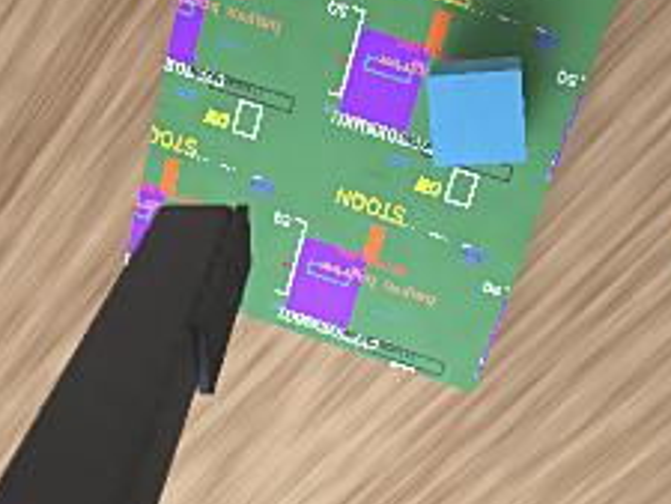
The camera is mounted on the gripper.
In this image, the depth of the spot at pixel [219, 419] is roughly 14 in.
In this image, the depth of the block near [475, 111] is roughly 9 in.
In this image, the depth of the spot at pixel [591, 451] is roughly 12 in.
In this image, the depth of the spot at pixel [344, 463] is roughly 13 in.
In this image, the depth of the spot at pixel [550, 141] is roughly 10 in.
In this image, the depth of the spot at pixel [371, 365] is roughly 13 in.
